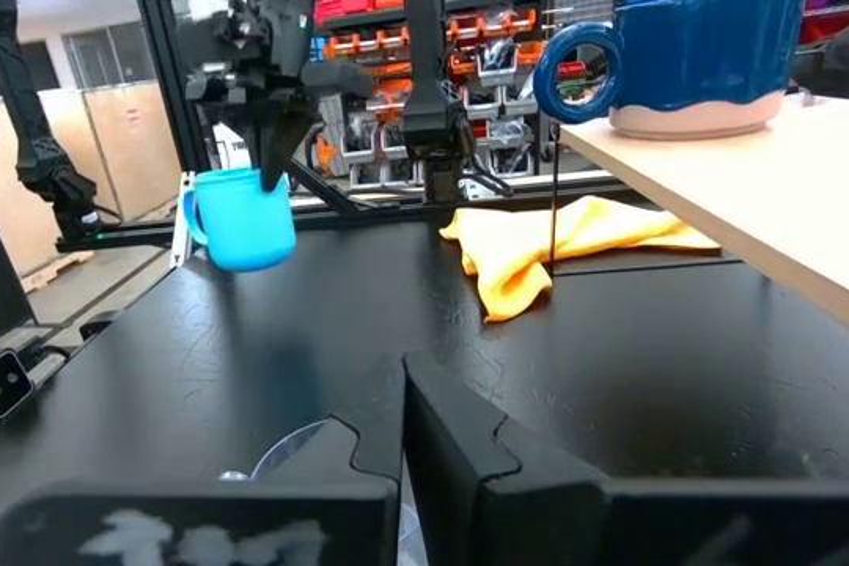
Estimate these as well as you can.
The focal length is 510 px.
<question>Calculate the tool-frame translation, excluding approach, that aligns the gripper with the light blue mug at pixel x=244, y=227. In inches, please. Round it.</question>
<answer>Left by 4 inches, down by 2 inches</answer>
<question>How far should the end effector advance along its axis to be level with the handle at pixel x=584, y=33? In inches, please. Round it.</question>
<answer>Approximately 12 inches</answer>
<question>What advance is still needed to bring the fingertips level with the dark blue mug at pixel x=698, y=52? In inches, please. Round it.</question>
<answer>Approximately 10 inches</answer>
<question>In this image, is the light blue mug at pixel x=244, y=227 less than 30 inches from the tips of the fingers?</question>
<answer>Yep</answer>
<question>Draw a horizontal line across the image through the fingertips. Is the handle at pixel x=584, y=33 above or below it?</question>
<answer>Above</answer>
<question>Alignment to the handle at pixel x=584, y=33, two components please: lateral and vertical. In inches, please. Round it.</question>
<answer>Right by 6 inches, up by 4 inches</answer>
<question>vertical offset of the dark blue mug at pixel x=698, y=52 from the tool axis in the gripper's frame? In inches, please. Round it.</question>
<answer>Up by 3 inches</answer>
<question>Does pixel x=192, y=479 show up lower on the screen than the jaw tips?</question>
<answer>Yep</answer>
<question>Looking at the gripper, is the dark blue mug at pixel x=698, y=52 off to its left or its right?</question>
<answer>Right</answer>
